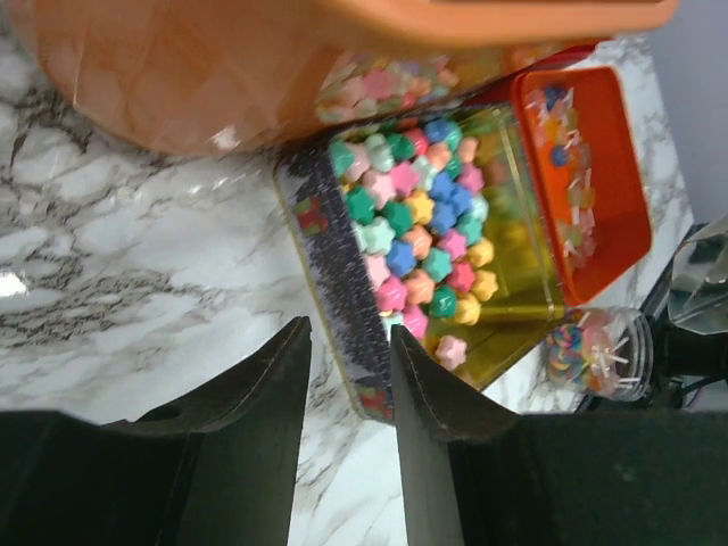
camera-to-point at (403, 145) distance (inches): 11.3
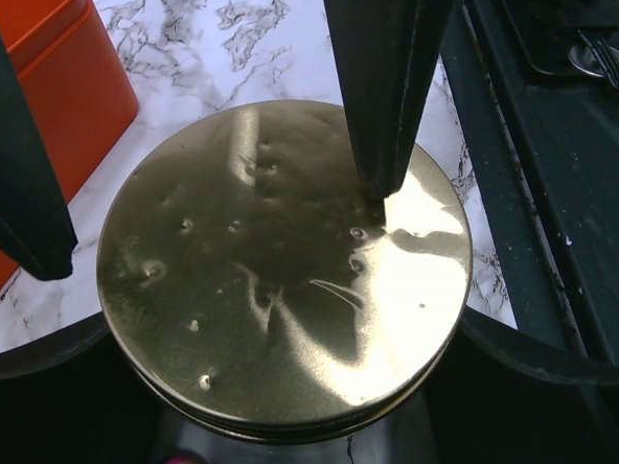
camera-to-point at (230, 421) distance (inches): 2.8
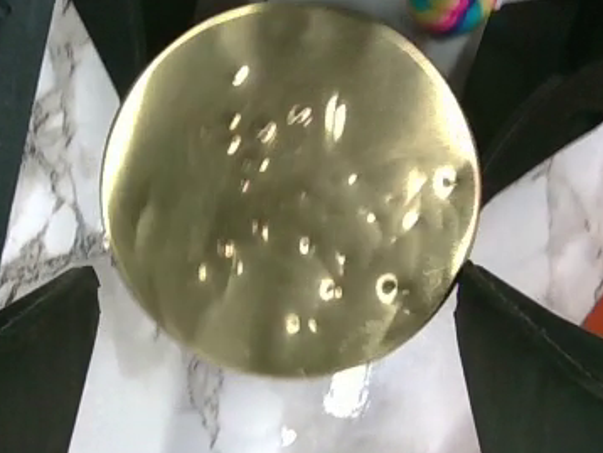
camera-to-point at (413, 175) distance (inches): 5.5
